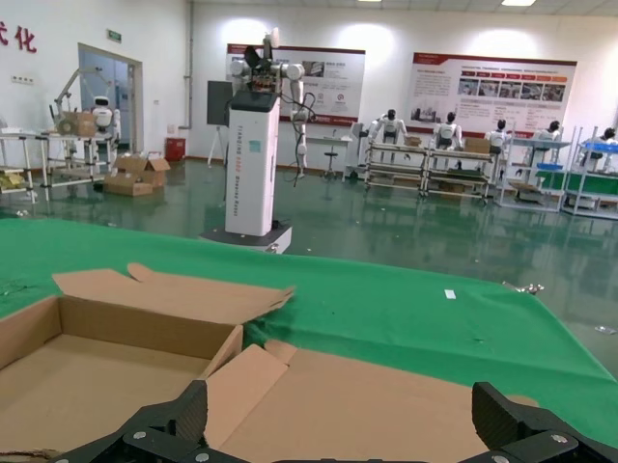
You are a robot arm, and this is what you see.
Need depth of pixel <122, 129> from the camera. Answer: Around 20.0 ft.
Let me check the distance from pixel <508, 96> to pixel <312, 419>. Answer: Roughly 22.6 ft.
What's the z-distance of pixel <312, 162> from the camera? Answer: Close to 22.2 ft.
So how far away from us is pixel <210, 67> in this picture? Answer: About 21.9 ft from the camera.
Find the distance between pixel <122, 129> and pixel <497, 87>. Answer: Somewhere around 20.0 ft.
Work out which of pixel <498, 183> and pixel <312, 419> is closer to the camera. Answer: The nearer one is pixel <312, 419>.
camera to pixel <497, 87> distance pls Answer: The camera is 19.7 ft from pixel <497, 87>.
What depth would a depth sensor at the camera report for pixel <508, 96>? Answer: I'd estimate 19.7 ft.
